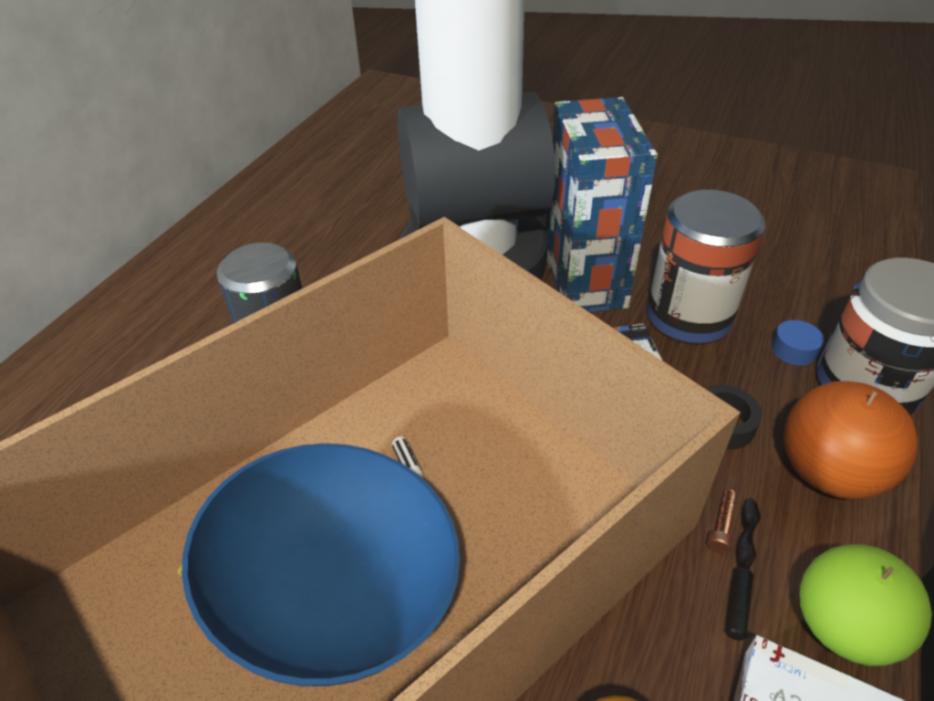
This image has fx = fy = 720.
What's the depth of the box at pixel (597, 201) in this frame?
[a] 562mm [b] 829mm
[a]
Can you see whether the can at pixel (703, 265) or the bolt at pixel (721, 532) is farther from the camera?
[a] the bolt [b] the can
[b]
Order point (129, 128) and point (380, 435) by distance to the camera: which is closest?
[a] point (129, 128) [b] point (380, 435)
[b]
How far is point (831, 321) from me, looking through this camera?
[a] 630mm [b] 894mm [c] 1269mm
[a]
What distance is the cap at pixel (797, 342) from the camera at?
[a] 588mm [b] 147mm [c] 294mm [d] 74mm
[a]
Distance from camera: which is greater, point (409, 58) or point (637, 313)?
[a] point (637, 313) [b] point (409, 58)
[b]
